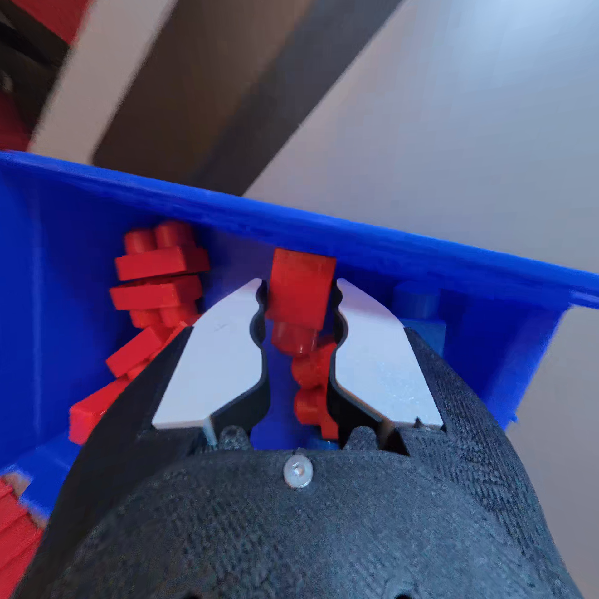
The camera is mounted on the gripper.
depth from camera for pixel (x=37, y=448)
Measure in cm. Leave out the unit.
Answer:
19.1
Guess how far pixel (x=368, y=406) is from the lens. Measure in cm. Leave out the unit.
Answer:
6.7
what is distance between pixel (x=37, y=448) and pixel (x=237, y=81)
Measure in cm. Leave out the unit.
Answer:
31.3
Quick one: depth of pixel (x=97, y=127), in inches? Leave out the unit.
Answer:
8.8
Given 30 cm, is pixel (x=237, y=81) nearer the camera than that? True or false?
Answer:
True
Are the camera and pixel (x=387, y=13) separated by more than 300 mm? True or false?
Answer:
False
